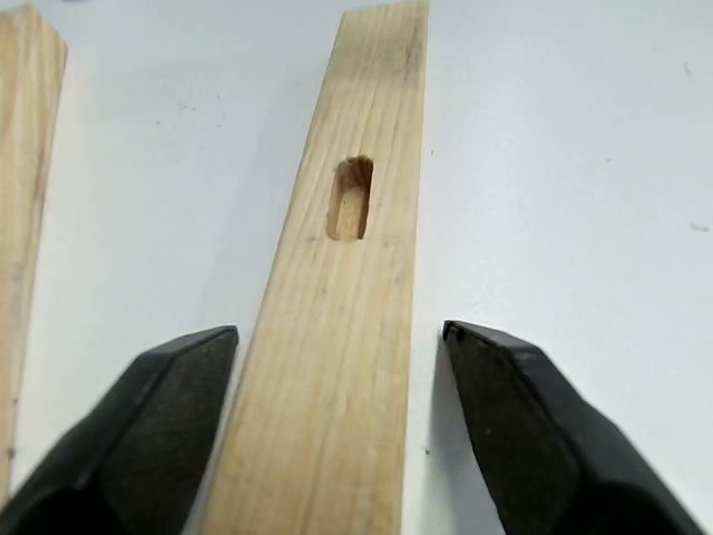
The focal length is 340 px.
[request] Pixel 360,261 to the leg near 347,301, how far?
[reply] 0.5 inches
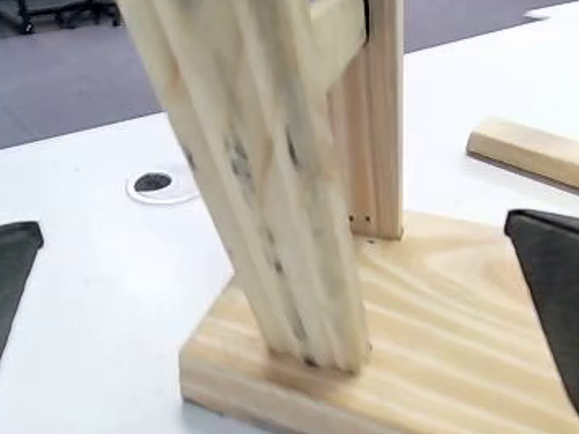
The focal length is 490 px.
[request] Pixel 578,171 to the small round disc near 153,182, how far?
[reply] 11.9 inches
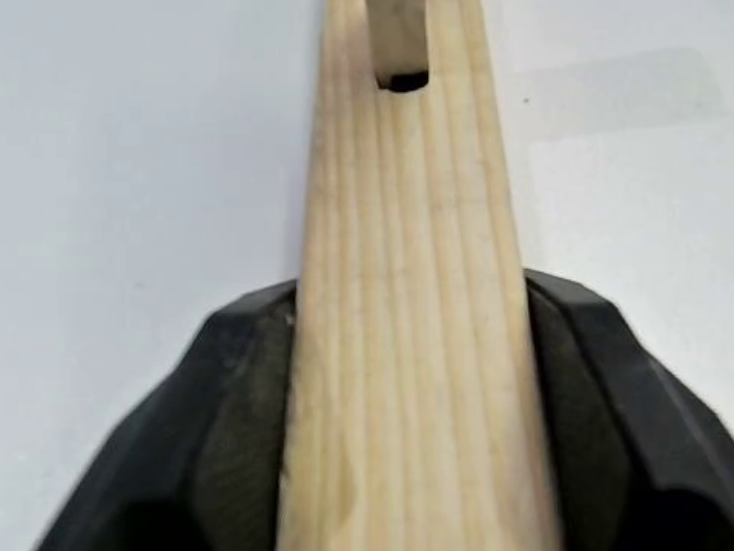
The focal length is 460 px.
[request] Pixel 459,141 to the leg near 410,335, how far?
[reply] 1.7 inches
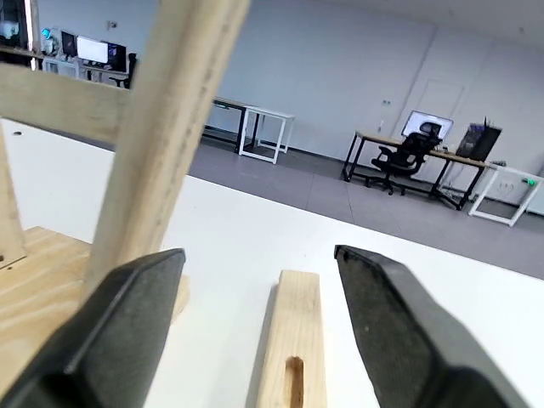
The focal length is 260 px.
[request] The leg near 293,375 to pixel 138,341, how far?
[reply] 4.6 inches
